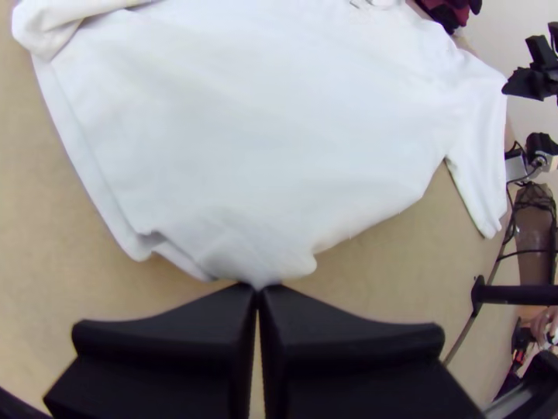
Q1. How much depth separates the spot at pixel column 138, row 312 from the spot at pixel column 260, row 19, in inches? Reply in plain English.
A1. Around 2.9 in, I think.

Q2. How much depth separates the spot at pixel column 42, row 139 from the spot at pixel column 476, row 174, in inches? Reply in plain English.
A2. Around 8.0 in, I think.

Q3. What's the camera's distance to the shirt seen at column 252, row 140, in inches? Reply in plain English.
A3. Close to 7.1 in.

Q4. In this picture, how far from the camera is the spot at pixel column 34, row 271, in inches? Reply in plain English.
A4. 4.8 in, roughly.

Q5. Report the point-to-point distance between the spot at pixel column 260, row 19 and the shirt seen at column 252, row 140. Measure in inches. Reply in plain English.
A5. Just about 5.9 in.

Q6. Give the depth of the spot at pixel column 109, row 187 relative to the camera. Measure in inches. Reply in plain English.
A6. Maybe 6.0 in.

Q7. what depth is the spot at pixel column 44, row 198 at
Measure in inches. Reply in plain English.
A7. Depth: 5.2 in.

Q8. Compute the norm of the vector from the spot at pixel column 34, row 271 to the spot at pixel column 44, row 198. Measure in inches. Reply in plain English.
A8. Looks like 2.0 in.

